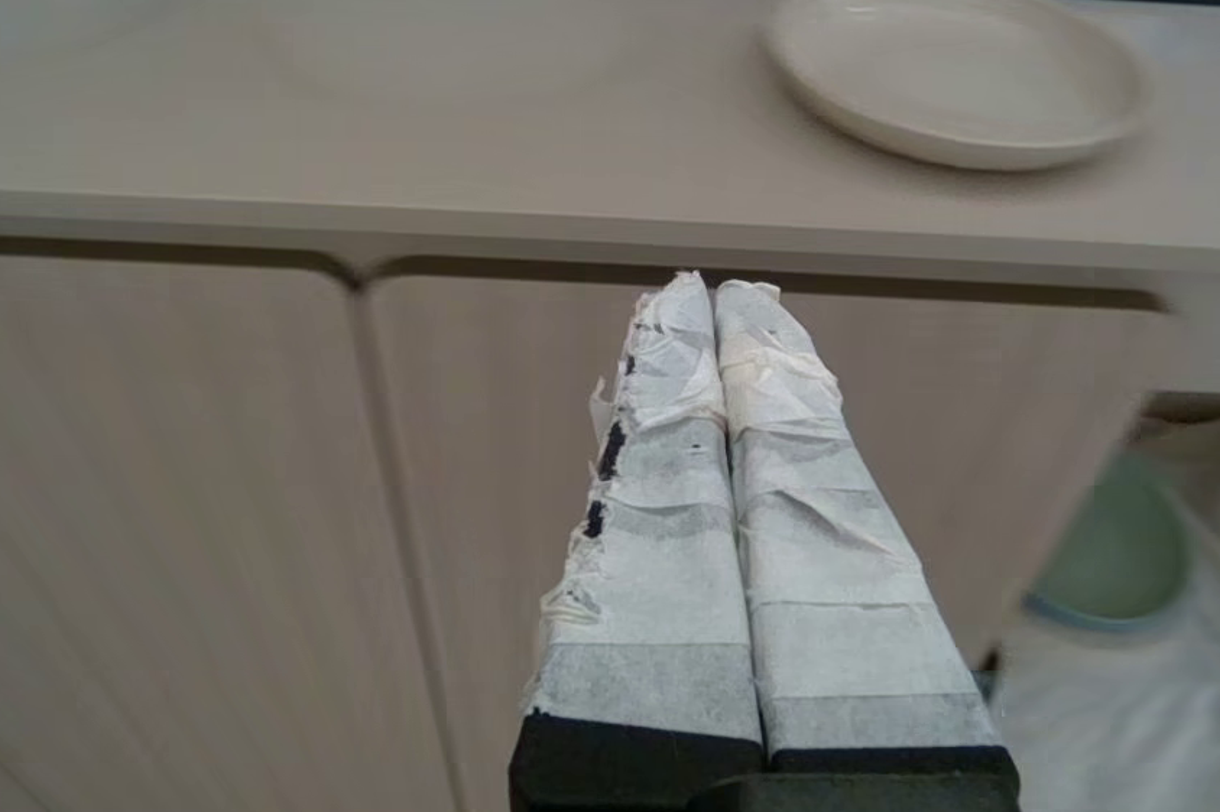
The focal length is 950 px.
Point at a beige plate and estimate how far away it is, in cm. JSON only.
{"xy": [943, 64], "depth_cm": 53.9}
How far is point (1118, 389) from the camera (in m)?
0.489
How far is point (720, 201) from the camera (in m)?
0.437
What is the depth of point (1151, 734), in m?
0.791
